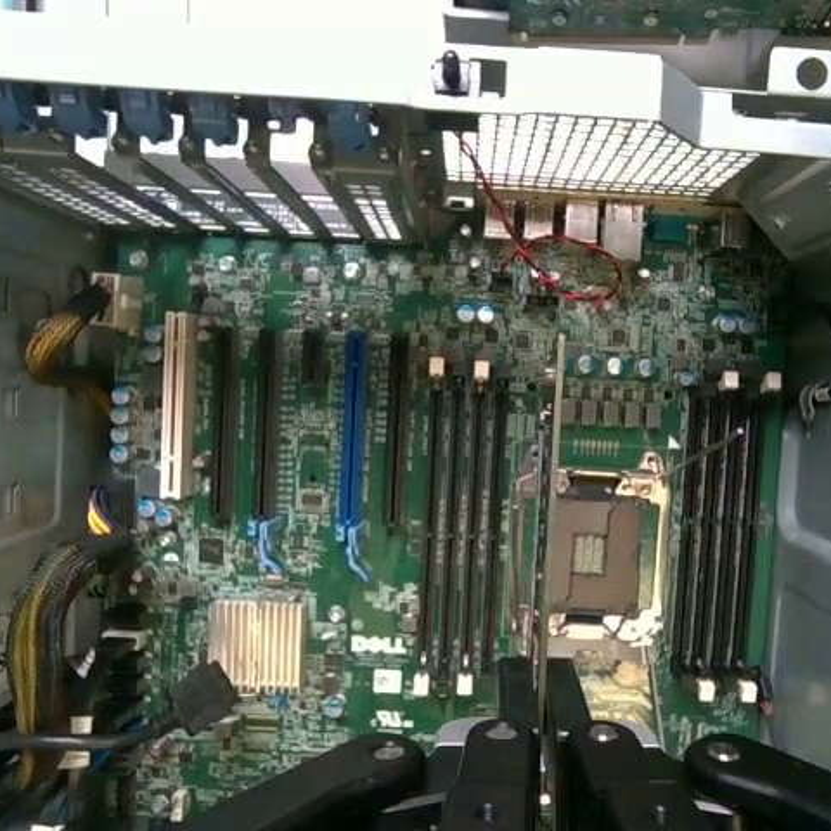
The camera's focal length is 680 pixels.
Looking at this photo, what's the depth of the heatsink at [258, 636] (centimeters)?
Around 32.5 cm.
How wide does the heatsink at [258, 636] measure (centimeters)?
Around 4.3 cm, I'd say.
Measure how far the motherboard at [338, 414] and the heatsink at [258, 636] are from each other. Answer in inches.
Best guess: 4.4 in.
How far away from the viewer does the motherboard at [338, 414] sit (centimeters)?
32.7 cm from the camera.
